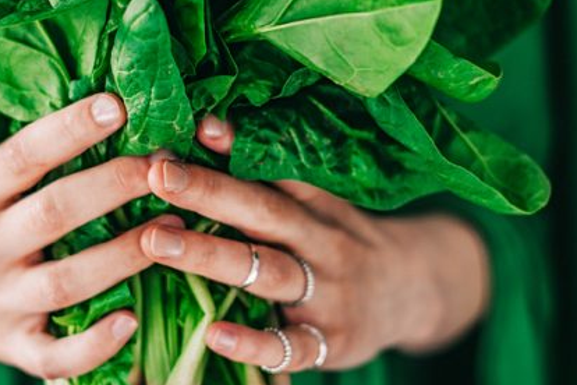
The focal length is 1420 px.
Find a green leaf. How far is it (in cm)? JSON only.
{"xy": [383, 149], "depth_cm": 59.9}
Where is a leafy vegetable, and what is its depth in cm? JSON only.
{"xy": [193, 32], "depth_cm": 56.0}
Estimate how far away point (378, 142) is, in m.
0.597
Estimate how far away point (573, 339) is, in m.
0.878
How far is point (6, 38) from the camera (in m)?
0.574
